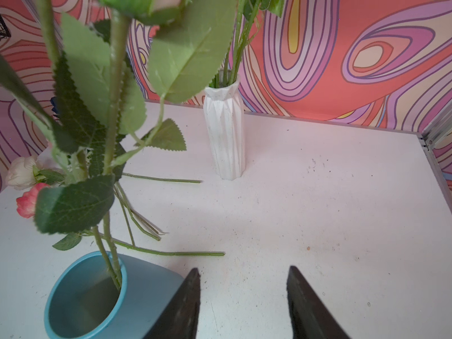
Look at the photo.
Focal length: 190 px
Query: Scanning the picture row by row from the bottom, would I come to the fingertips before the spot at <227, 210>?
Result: yes
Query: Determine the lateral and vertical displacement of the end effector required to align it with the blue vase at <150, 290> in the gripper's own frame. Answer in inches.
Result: left by 4.2 inches and down by 5.0 inches
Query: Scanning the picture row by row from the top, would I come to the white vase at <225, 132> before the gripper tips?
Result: yes
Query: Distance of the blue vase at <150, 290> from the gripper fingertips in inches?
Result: 7.1 inches
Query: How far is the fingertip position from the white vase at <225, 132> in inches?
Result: 12.4 inches
